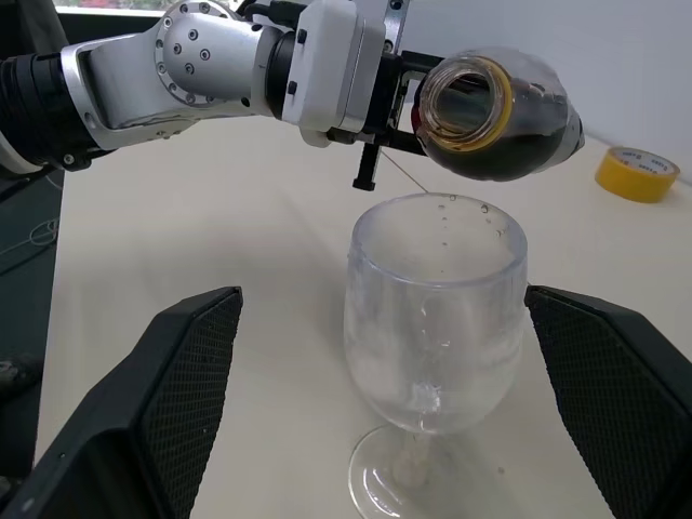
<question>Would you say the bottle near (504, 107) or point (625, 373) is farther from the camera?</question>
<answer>bottle near (504, 107)</answer>
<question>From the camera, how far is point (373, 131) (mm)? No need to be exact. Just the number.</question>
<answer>215</answer>
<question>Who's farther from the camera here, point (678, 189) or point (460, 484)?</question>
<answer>point (678, 189)</answer>
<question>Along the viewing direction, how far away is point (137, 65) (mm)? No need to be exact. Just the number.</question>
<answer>221</answer>
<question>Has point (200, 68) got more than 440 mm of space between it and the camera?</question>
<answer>no</answer>
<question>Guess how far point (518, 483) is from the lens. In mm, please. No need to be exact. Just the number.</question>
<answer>243</answer>
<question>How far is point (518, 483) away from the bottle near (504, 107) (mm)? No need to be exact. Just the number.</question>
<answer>213</answer>
